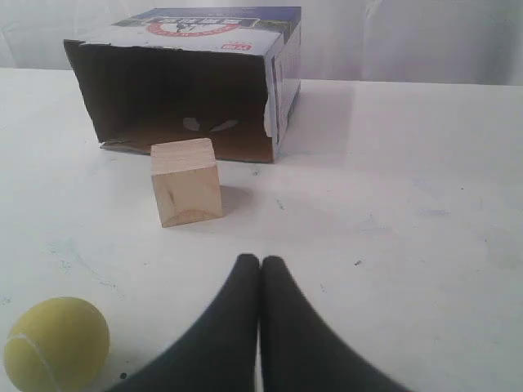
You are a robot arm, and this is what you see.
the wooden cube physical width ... 2.3 inches
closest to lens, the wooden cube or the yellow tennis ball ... The yellow tennis ball
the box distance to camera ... 24.6 inches
